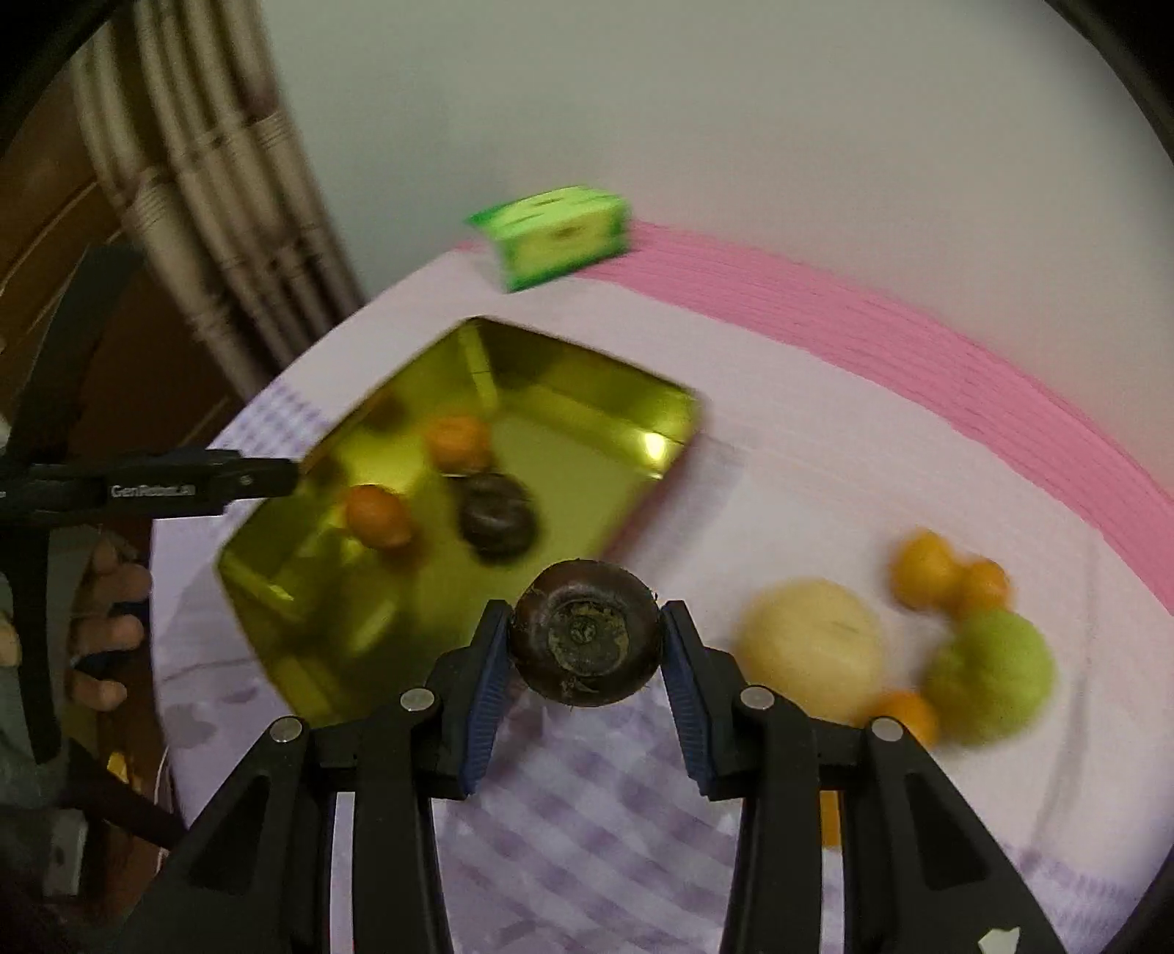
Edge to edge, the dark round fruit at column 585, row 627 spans 0.038 metres.
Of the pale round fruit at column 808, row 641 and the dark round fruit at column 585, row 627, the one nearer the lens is the dark round fruit.
